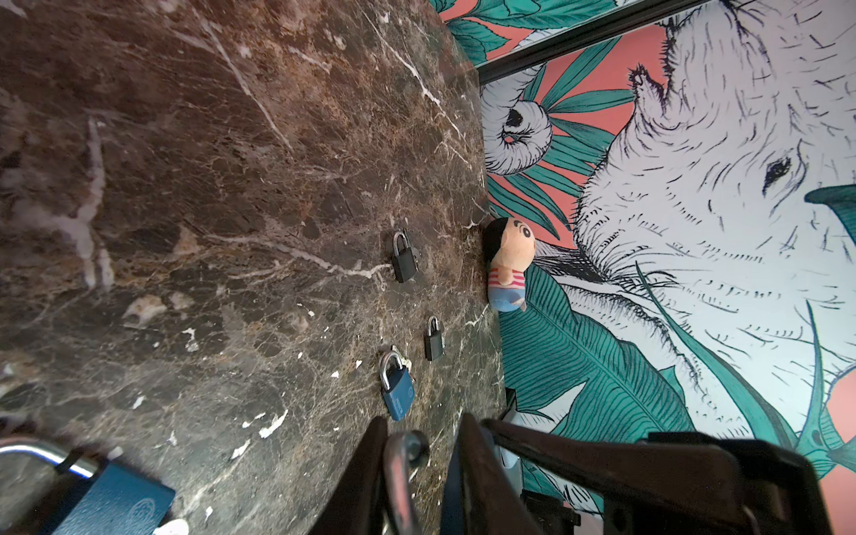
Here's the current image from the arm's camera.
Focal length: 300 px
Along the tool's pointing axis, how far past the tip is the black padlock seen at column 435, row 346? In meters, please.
0.233
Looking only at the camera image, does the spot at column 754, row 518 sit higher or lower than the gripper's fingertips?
lower
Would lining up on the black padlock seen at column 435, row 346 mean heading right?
yep
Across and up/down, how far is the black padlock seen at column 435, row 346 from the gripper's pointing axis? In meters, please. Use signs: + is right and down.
[0.024, 0.178]
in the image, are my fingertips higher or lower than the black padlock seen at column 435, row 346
lower
